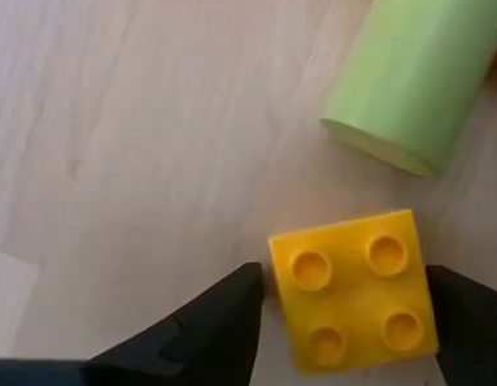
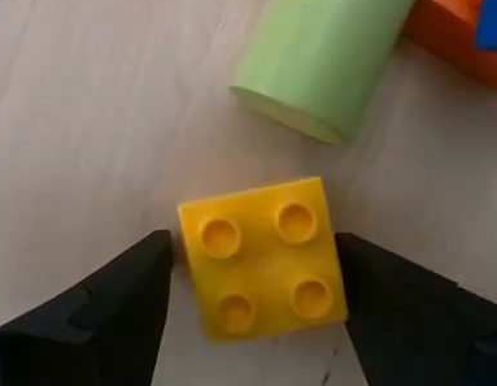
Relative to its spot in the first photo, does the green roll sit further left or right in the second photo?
left

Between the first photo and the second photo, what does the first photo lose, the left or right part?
right

